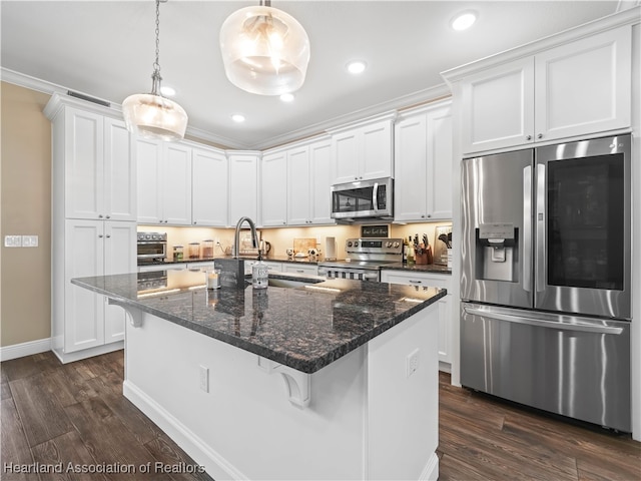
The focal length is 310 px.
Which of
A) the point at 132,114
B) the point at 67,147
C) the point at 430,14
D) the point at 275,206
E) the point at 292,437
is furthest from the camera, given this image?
the point at 275,206

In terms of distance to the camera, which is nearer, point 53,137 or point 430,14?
point 430,14

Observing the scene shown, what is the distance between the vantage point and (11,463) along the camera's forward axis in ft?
5.57

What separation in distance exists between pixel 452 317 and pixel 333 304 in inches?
70.2

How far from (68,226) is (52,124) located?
124 centimetres

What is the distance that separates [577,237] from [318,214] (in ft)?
9.13

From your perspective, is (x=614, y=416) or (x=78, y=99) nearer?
(x=614, y=416)

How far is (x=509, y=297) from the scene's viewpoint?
229 cm

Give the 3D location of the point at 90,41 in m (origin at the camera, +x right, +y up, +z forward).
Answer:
(-1.90, 1.65, 2.55)

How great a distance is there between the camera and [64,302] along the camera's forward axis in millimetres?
3074

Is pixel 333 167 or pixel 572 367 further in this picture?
pixel 333 167

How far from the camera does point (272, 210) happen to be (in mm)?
4770

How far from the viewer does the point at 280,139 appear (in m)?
4.98

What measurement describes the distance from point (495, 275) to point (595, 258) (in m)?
0.59

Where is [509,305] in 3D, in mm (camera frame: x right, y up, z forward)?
(1406, -481, 2289)

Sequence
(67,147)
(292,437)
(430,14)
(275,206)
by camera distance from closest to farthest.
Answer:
(292,437) → (430,14) → (67,147) → (275,206)

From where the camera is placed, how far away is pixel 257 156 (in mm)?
4883

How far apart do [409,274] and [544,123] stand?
1.60m

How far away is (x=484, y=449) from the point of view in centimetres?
183

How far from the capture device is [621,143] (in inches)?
75.8

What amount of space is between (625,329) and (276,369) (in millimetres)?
2229

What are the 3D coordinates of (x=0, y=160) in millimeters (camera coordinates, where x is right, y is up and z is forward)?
(-3193, 794, 3066)

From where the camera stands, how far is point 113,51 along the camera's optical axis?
8.79ft
